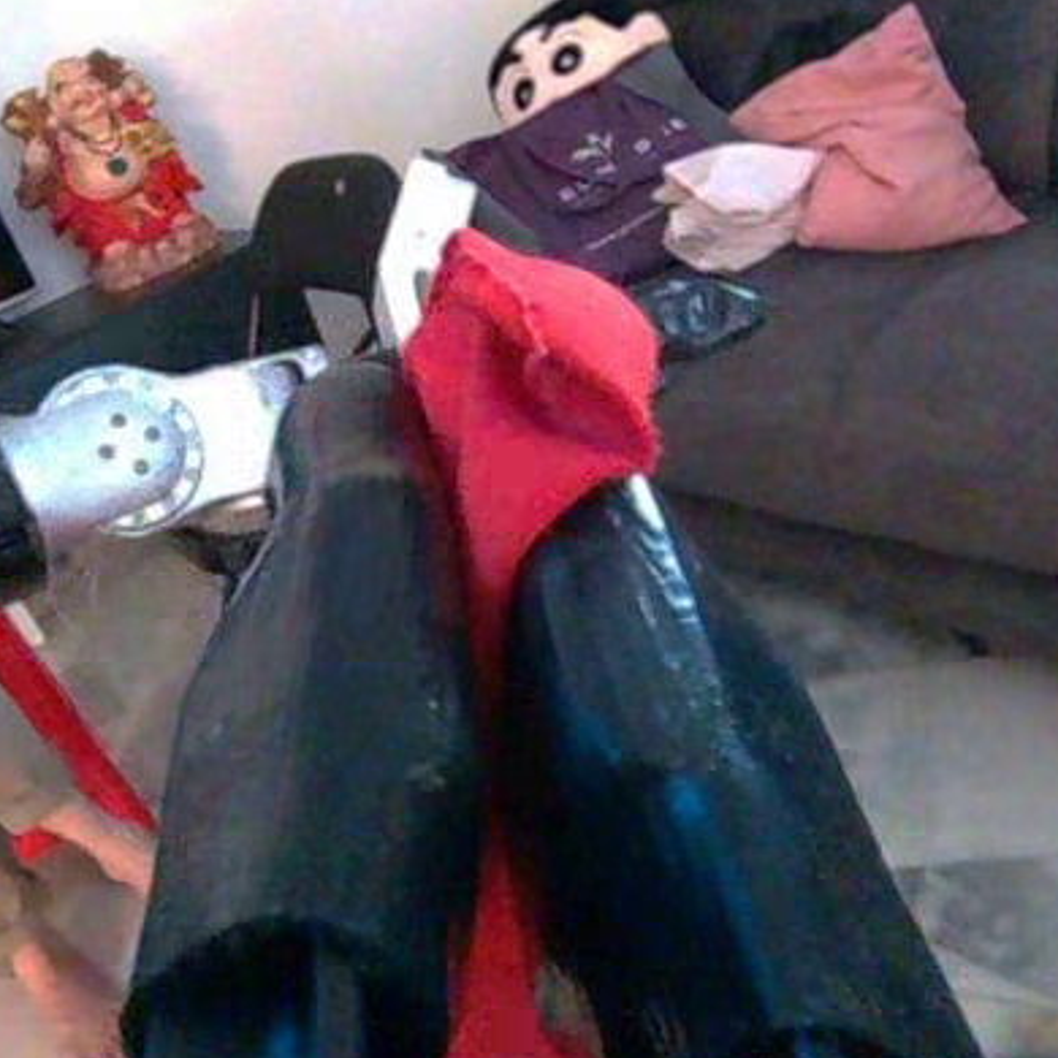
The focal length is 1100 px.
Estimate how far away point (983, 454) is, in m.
0.962
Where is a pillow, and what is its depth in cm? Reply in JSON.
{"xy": [902, 185], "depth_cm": 123.2}
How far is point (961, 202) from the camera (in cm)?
120.3
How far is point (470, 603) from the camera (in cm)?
6.5
